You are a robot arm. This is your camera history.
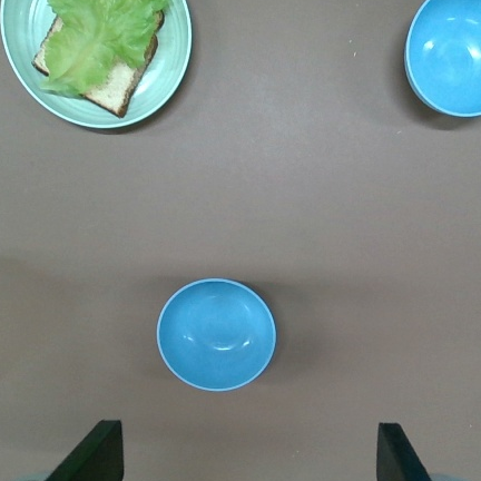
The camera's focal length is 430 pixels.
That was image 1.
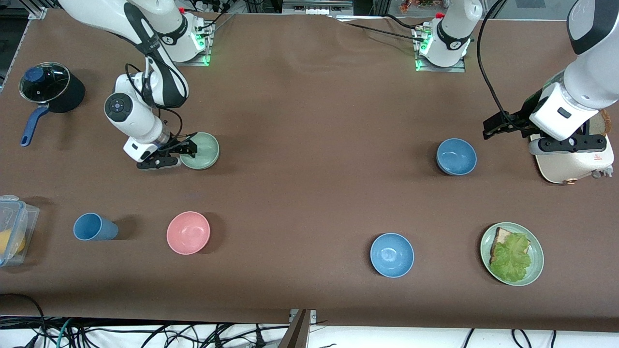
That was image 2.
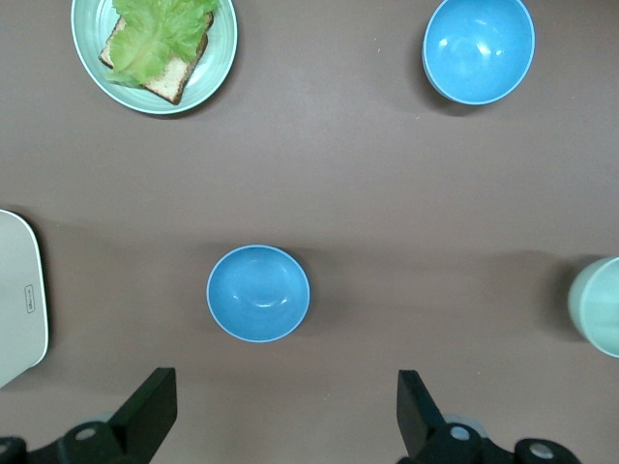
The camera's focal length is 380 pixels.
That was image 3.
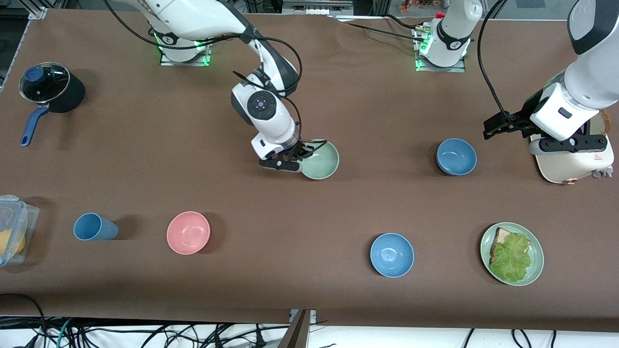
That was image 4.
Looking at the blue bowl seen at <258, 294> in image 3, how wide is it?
About 5.5 inches
